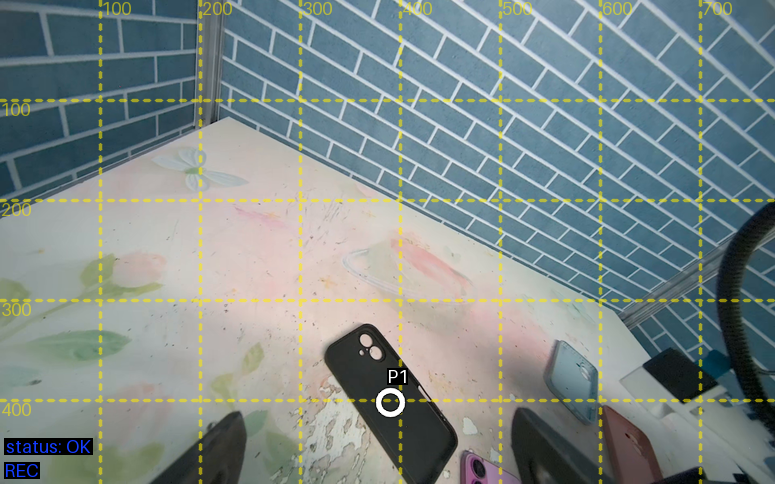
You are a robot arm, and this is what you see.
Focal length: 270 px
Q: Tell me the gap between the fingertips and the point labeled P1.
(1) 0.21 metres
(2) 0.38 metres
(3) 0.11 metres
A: 1
